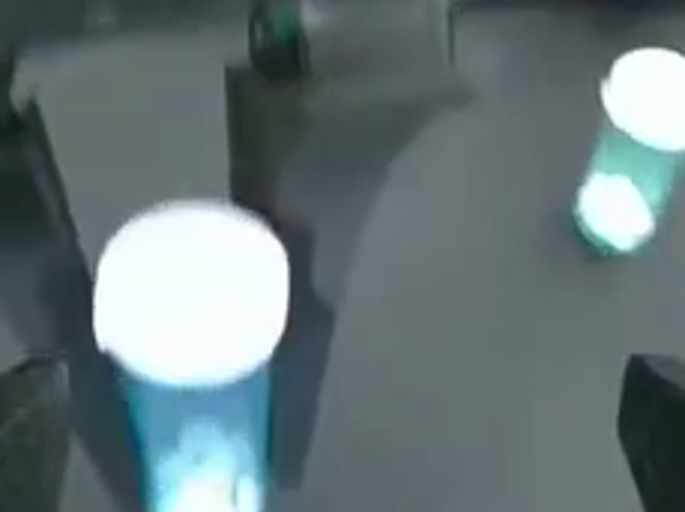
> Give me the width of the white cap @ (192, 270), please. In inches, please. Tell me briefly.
Looks like 1.0 inches.
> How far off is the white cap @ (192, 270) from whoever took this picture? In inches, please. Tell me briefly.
Its depth is about 5.1 inches.
